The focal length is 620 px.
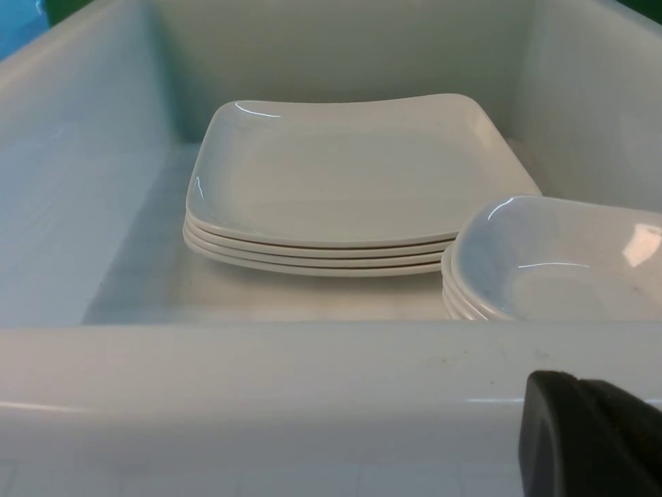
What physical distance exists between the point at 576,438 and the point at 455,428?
47 mm

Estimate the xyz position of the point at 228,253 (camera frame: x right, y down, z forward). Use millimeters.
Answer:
(-63, 3, 381)

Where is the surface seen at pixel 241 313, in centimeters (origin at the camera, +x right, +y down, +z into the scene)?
(-5.5, 4.0, 38.4)

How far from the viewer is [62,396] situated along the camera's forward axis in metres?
0.130

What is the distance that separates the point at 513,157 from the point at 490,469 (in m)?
0.381

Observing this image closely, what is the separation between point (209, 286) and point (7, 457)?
276 millimetres

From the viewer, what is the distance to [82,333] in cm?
14.7

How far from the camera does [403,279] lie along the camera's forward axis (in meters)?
0.407

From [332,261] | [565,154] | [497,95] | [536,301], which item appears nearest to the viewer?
[536,301]

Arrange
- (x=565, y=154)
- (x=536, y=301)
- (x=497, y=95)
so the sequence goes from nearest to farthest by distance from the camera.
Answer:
(x=536, y=301) < (x=565, y=154) < (x=497, y=95)

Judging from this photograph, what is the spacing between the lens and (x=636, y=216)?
317mm

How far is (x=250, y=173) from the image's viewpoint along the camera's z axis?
479 millimetres

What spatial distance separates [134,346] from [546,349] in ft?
0.304

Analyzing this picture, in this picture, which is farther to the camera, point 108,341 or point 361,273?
point 361,273

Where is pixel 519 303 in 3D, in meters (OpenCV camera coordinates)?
(0.088, 0.026, 0.289)

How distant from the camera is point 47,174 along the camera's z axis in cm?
36.7

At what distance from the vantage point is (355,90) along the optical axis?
586 millimetres

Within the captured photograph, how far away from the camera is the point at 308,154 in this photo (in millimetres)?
505

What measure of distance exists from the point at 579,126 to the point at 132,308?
0.334 m

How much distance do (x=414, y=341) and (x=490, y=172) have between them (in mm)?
351

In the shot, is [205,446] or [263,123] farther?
[263,123]

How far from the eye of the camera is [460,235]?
1.033ft

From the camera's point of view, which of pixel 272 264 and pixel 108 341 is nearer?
pixel 108 341
